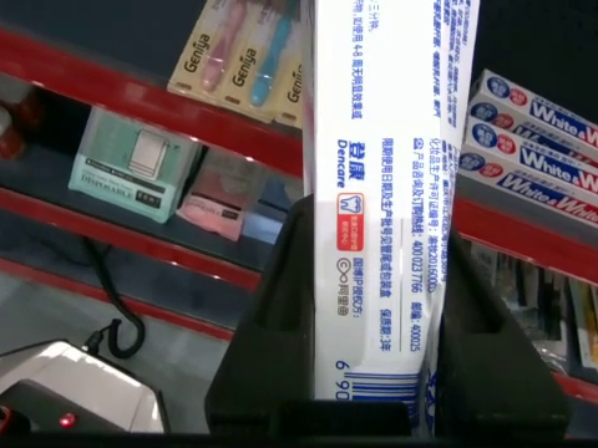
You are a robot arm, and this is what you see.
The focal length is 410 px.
- Estimate the camera's range to the spot at pixel (128, 294).
A) 64 cm
B) 109 cm
- B
- Tell me how far into the scene the spot at pixel (216, 268) sits, measured from the camera.
A) 46 cm
B) 77 cm
- B
- What's the camera depth reading for the spot at pixel (37, 249)?
A) 406 cm
B) 208 cm
C) 106 cm
- C
- Looking at this photo, what's the depth of the spot at pixel (259, 71)?
A) 62 cm
B) 39 cm
- B
- Estimate the distance between the camera and the spot at pixel (19, 274).
A) 110 cm
B) 216 cm
- A
- The spot at pixel (222, 161) vs the spot at pixel (274, 90): is the first one nearer the camera?
A) No
B) Yes
- A
